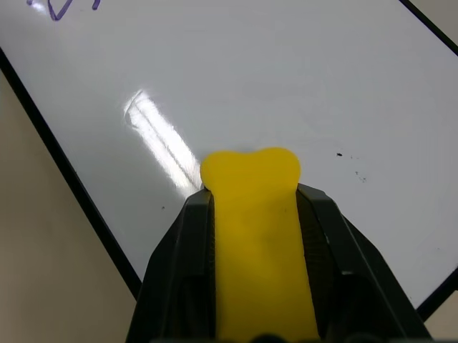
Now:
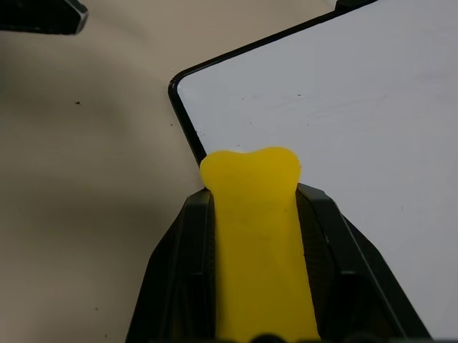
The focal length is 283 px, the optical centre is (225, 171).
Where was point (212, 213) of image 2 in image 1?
on the gripper
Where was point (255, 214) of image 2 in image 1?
moved
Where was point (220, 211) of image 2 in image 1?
moved
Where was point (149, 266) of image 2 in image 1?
on the gripper
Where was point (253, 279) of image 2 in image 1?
moved
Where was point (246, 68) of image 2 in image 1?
out of view
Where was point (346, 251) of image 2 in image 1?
on the gripper
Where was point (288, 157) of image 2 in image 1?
moved
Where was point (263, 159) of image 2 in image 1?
moved
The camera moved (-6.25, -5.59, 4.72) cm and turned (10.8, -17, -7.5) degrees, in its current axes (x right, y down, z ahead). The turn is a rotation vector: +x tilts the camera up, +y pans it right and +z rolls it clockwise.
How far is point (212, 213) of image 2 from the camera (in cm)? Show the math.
In image 1: it moves with the camera, so can't triangulate
Depth ≈ 8.7 cm
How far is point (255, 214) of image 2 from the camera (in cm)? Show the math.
In image 1: it moved, so can't triangulate
Depth ≈ 8.9 cm
